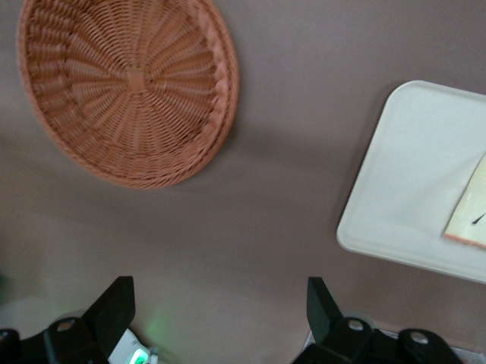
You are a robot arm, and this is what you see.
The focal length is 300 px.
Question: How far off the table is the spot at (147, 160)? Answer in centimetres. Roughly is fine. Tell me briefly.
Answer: It's 2 centimeters up.

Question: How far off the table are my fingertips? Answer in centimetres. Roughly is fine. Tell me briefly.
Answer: The tips are 30 centimeters up.

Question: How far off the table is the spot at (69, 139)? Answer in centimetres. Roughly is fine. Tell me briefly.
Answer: It's 4 centimeters up.

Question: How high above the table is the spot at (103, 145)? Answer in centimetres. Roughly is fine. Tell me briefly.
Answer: It's 2 centimeters up.

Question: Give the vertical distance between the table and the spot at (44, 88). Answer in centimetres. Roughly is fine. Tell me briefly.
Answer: It's 4 centimeters up.

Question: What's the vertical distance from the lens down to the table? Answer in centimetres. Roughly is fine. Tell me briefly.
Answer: It's 43 centimeters up.

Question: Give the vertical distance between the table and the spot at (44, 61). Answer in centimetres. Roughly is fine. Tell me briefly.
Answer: It's 4 centimeters up.

